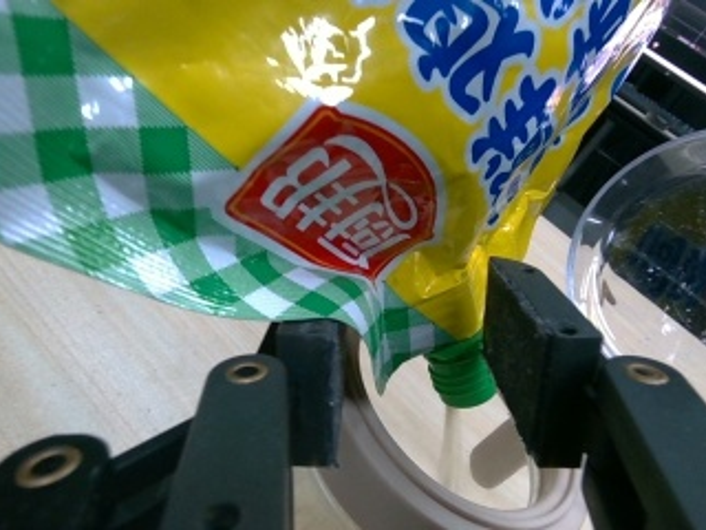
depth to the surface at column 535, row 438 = 77 millimeters
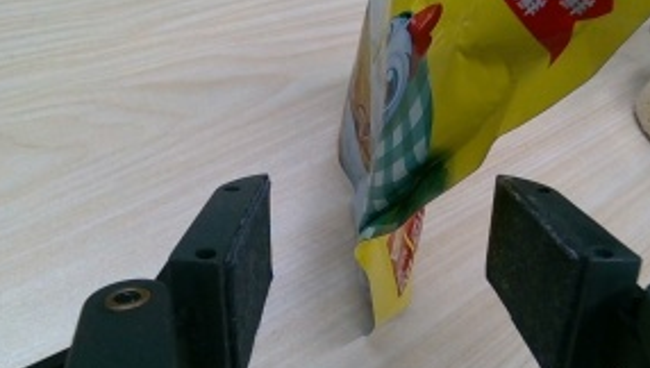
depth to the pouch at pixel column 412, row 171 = 106 millimeters
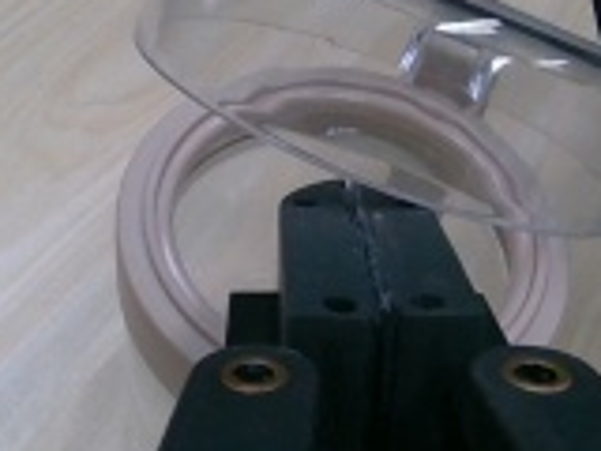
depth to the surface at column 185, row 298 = 123 millimeters
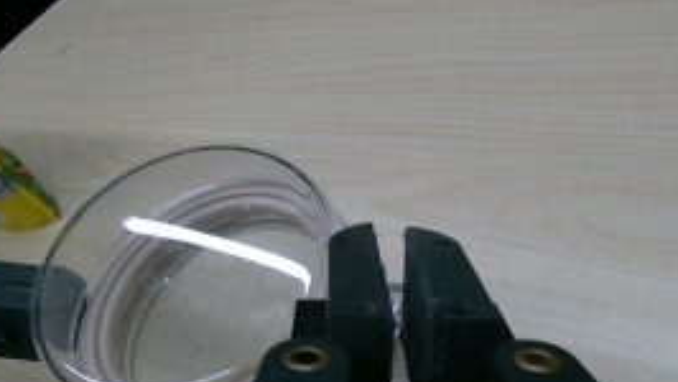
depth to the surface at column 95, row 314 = 143 millimeters
